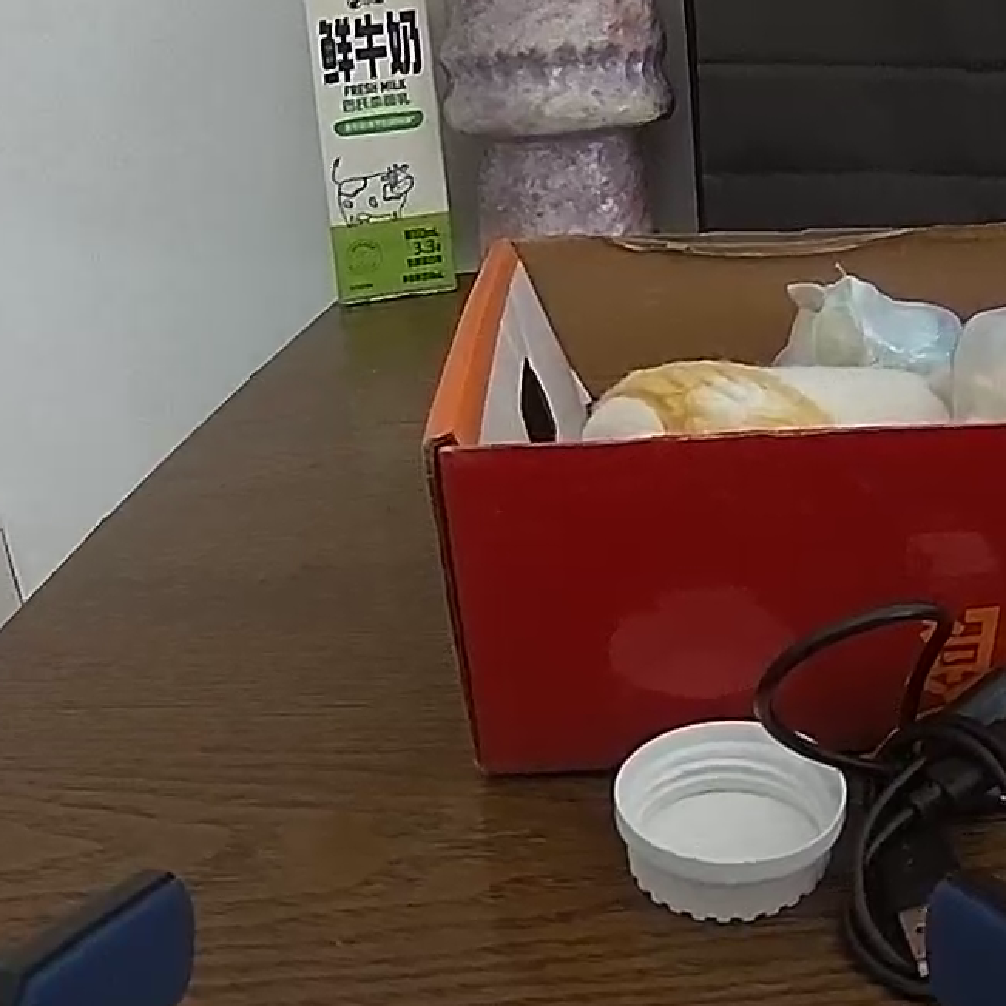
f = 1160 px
Hey, how wide's the white cap @ (x=729, y=827)? -> Just about 40 mm.
Tell me how far into the scene the white cap @ (x=729, y=827) sits, measured from the camera. -> Maybe 196 mm.
